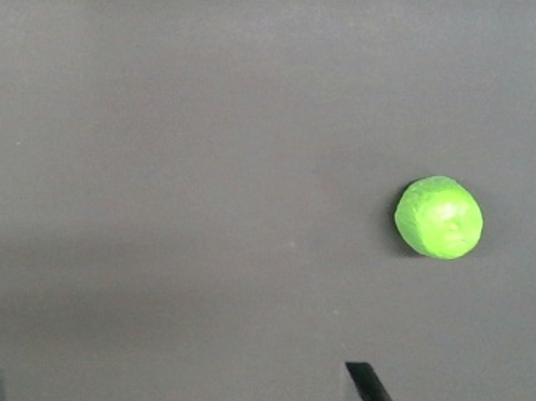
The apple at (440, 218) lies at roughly 50 cm from the camera.
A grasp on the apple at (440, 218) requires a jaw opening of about 8 cm.
